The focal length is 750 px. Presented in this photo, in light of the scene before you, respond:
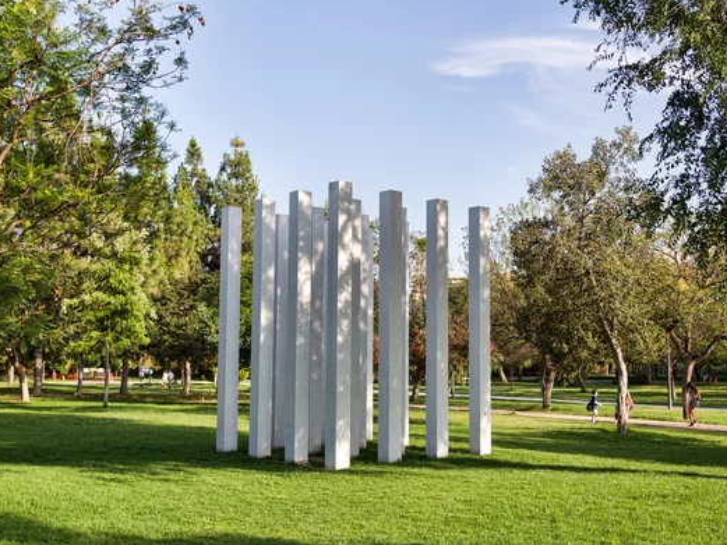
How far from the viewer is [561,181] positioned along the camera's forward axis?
870 inches

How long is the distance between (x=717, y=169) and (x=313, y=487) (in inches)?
336

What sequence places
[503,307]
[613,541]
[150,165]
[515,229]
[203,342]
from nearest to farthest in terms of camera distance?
[613,541] → [150,165] → [515,229] → [503,307] → [203,342]

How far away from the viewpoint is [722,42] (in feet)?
39.0

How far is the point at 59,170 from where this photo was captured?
63.7ft

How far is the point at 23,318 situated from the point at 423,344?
18074 mm

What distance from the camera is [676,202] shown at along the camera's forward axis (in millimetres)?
14495

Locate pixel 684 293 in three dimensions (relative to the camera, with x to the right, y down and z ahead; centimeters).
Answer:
(1196, 78, 2783)

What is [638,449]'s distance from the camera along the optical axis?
59.5 feet

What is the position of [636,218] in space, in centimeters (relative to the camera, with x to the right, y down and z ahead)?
(565, -112, 1545)

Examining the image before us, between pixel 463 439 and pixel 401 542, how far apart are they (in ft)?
37.8

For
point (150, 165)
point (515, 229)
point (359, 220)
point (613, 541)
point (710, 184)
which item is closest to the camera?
point (613, 541)

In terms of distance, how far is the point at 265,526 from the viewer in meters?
9.35

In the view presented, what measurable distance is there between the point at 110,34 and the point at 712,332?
3131 cm

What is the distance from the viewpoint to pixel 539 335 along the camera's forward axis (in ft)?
80.4

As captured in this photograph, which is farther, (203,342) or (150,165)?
(203,342)

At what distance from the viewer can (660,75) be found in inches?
535

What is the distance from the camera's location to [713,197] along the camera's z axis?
46.1 feet

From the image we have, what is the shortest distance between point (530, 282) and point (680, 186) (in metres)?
9.51

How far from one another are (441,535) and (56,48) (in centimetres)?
1447

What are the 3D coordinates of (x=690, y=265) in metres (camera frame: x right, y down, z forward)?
(12.74, -0.27, 29.12)

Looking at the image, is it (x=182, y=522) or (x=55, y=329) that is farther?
(x=55, y=329)

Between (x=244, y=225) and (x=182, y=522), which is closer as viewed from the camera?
(x=182, y=522)
